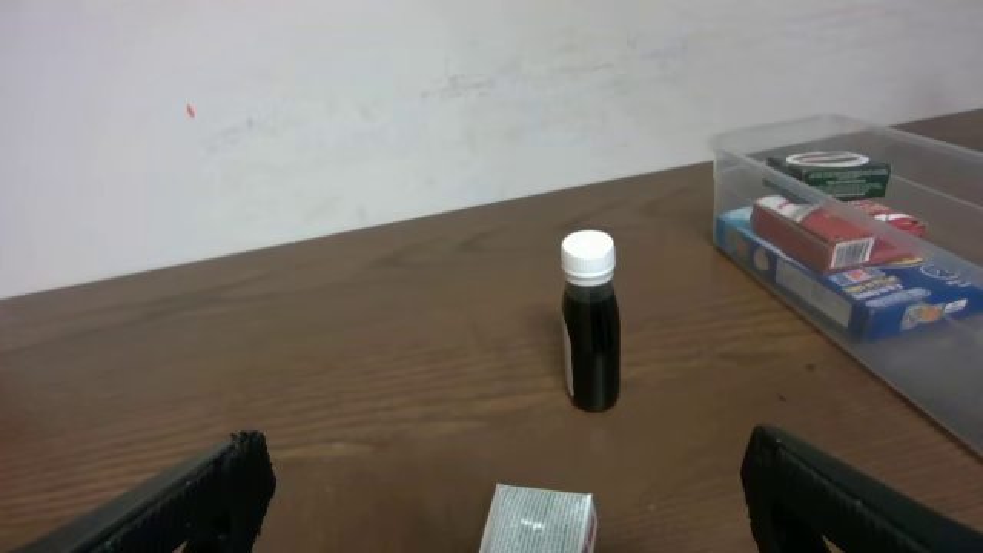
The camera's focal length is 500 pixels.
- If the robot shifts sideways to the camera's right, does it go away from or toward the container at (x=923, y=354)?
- Toward
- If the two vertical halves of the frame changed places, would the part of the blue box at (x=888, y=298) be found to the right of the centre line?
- No
